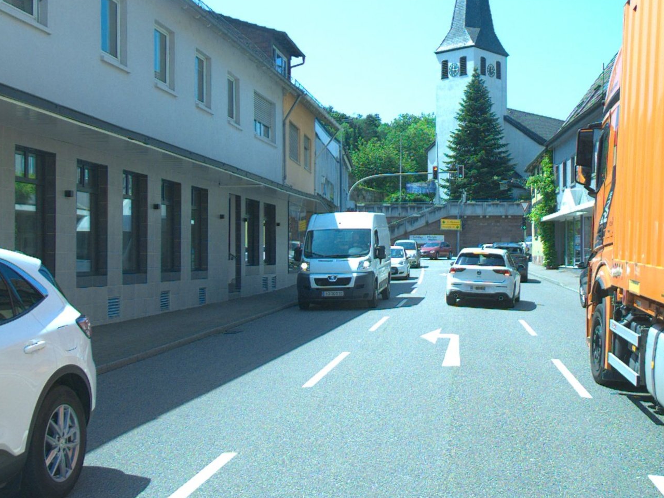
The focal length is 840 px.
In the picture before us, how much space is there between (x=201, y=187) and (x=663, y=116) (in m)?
15.2

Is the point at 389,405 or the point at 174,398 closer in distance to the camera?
the point at 389,405

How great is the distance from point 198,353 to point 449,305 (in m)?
9.82

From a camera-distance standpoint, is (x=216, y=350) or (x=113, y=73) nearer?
(x=216, y=350)

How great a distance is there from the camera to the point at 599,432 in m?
7.03

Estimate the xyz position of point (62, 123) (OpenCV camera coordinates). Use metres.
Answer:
(-3.97, -1.75, 12.53)

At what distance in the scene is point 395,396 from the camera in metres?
8.62

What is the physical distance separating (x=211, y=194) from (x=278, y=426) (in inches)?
577

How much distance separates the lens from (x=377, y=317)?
18.3 metres

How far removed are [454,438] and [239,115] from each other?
61.9 feet

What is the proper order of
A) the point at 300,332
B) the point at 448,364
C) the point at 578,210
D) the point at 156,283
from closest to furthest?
the point at 448,364 < the point at 300,332 < the point at 156,283 < the point at 578,210

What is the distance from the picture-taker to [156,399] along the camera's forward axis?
9.12 meters

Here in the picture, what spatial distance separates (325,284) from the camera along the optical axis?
21448mm

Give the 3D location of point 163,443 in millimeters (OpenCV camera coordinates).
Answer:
(-1385, 1523, 6955)

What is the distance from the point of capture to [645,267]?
7.33 meters

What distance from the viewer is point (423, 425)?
23.5 feet

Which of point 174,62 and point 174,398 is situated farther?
point 174,62

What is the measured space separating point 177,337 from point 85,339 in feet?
28.7

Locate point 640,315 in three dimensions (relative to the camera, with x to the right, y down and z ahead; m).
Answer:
(3.24, 0.67, 8.68)

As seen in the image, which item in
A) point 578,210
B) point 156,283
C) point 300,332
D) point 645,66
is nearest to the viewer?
point 645,66

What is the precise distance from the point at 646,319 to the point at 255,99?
18547mm

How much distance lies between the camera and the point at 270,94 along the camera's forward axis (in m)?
27.5

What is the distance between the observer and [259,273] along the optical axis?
2594 cm
